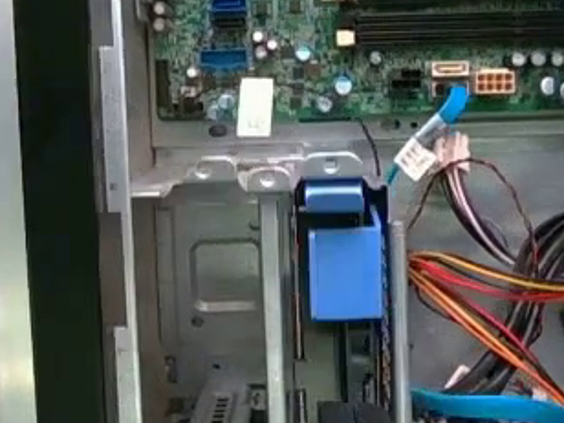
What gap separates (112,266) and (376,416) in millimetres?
84

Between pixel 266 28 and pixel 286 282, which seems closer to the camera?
pixel 286 282

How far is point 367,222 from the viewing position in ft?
0.70

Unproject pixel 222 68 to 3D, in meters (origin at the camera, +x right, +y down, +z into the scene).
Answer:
(-0.028, -0.067, 0.336)

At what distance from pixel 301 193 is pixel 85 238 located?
0.199ft

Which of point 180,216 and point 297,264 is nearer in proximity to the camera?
point 297,264

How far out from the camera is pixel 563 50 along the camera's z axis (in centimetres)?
33.1

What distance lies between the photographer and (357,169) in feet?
0.67

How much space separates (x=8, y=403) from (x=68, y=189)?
234 millimetres

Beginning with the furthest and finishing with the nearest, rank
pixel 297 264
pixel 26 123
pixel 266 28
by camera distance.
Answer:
pixel 266 28
pixel 297 264
pixel 26 123

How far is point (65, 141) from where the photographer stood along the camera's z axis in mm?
189

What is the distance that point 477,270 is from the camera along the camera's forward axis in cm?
29.4

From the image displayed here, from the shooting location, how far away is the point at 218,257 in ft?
1.20

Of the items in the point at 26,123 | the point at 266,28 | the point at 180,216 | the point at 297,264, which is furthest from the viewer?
the point at 180,216

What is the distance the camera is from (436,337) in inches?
14.43

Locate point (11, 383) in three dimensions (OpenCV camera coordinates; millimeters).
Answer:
(-138, 88, 381)

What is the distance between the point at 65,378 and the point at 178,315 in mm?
172

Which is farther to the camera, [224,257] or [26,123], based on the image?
[224,257]

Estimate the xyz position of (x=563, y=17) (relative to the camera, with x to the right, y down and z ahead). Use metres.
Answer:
(0.131, -0.090, 0.327)

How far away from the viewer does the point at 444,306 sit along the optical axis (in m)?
0.30

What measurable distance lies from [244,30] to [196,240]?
0.350 ft

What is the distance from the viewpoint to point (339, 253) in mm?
208

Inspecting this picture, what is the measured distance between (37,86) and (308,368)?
4.32 inches
